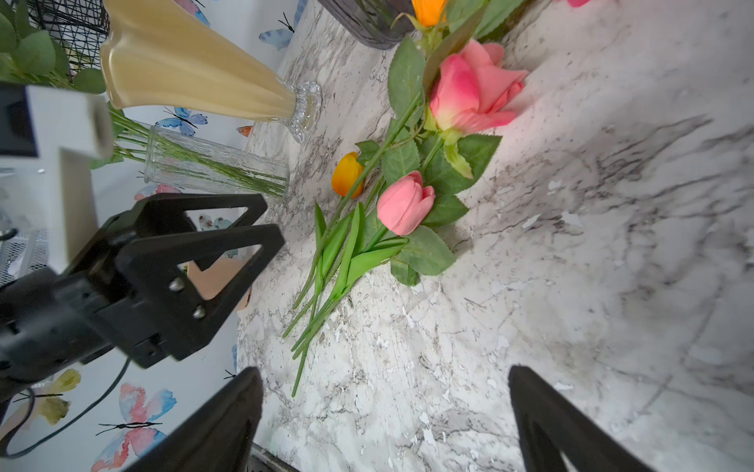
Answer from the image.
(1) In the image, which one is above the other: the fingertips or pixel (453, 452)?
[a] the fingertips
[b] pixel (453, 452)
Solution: a
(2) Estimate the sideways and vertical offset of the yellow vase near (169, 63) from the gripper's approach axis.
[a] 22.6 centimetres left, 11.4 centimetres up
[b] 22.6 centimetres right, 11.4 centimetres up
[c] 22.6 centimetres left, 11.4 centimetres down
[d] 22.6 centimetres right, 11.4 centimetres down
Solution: a
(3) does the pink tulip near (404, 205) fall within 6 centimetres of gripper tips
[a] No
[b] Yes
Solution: a
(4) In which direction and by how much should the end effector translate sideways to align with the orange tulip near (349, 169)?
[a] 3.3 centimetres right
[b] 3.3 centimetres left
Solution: b
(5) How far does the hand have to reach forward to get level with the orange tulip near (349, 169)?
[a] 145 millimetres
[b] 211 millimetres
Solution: b
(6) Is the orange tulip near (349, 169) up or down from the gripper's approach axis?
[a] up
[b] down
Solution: a
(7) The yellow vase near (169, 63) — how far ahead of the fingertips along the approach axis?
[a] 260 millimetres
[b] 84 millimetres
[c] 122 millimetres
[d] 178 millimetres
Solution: a
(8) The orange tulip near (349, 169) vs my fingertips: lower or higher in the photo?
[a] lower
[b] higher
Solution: b
